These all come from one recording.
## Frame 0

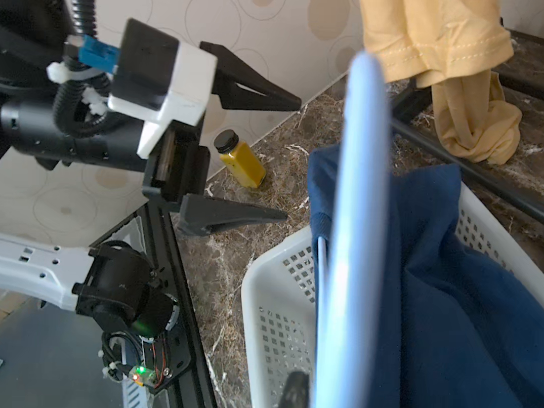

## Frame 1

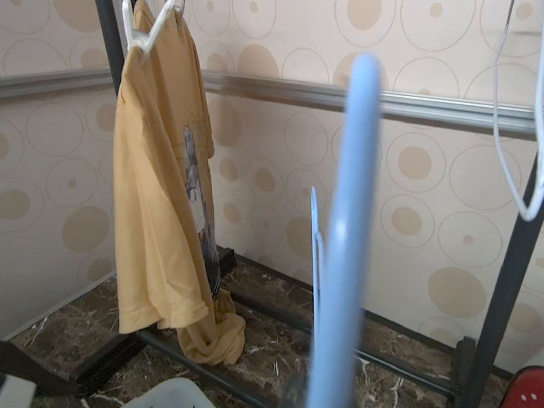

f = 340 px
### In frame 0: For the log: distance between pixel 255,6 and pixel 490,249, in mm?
591

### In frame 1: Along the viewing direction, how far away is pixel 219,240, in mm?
978

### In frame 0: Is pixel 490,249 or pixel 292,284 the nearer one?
pixel 490,249

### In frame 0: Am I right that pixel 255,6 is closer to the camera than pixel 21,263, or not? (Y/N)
N.

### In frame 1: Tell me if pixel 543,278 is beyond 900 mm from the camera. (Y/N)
N.

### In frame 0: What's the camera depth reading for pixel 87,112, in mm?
254

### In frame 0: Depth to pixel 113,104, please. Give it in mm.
191

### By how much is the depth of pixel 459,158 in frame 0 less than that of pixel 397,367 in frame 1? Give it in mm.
131

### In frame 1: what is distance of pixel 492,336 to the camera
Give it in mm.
346

